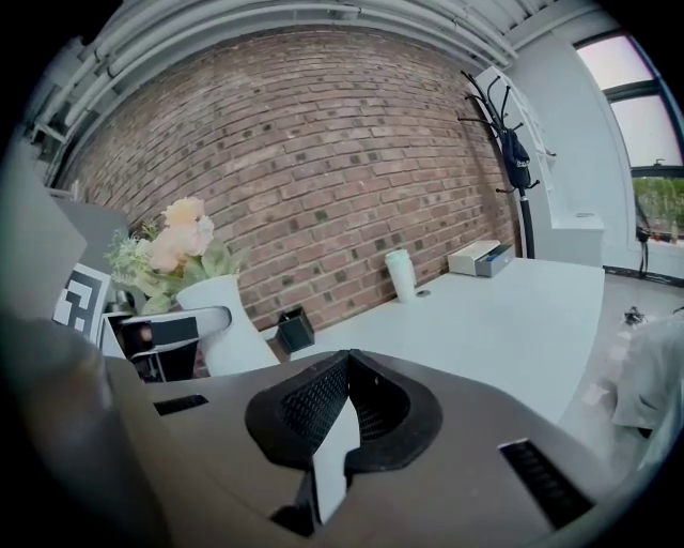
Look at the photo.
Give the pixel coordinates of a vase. <231, 334>
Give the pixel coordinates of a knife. no knife in this image
